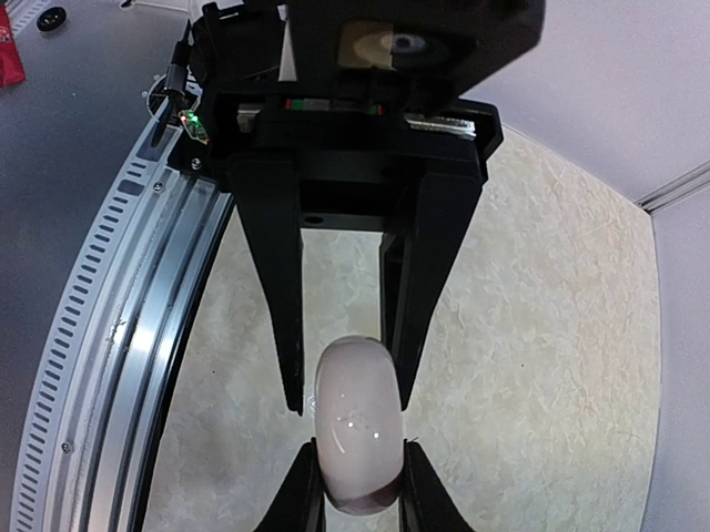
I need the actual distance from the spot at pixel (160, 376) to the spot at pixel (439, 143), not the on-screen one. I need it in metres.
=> 0.311 m
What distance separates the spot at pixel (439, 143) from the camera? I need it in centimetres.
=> 10.9 cm
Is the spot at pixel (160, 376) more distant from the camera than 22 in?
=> no
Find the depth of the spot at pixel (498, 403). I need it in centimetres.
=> 38.5 cm
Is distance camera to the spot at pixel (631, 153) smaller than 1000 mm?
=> yes
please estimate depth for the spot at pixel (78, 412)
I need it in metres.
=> 0.264 m
